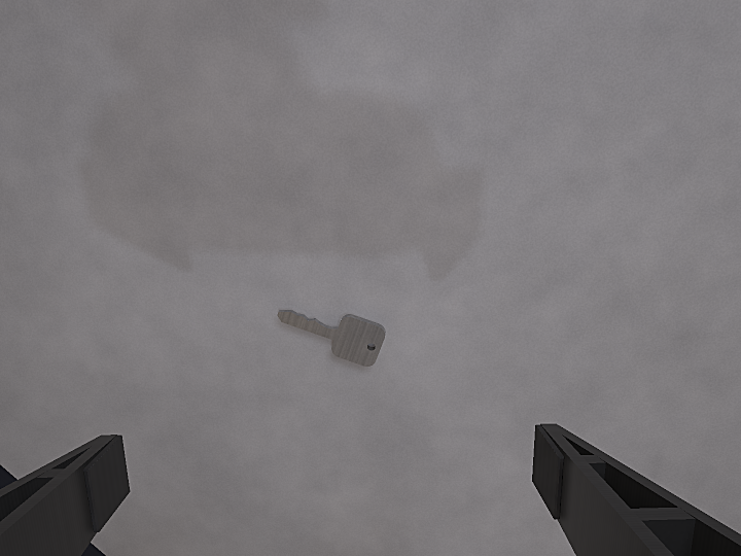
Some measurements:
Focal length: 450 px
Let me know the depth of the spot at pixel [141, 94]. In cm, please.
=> 19.4 cm
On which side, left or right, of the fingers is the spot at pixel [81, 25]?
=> left
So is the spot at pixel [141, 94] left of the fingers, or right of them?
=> left
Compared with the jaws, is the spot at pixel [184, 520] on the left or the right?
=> left
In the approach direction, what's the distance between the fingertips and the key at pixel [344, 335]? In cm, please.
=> 10.3 cm
